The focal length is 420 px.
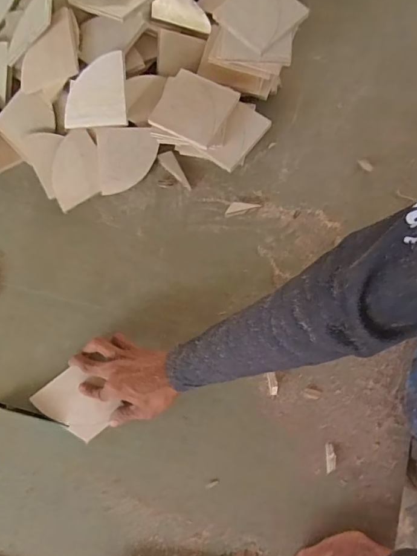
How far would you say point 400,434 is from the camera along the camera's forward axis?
0.549 m

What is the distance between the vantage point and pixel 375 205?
64.5 centimetres

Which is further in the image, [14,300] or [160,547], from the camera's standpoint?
[14,300]

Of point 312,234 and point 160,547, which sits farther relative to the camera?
point 312,234

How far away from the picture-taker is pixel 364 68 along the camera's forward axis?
746mm

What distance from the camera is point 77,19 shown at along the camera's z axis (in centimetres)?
68.2

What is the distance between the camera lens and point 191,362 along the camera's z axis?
48.8 cm

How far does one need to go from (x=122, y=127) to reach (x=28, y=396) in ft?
1.387

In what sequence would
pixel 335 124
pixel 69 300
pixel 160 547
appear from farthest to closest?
pixel 335 124 → pixel 69 300 → pixel 160 547

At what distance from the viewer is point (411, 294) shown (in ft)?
1.006

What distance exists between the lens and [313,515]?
520mm

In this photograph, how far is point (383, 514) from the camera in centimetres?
51.6

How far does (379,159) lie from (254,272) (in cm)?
26.7

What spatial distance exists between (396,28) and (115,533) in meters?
0.899

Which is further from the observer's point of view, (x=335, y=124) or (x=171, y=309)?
(x=335, y=124)

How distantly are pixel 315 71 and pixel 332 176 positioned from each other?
0.190m

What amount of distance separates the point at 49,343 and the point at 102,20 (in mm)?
477

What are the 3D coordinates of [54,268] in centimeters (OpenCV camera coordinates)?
(-23.5, -0.6, 65.4)

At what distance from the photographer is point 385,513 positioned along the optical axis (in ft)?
1.694

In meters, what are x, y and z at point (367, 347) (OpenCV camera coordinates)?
(0.145, 0.068, 0.376)

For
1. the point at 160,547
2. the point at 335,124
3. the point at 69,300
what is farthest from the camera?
the point at 335,124

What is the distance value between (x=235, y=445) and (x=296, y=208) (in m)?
0.363

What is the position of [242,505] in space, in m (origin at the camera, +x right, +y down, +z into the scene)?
(0.045, 0.307, 0.528)
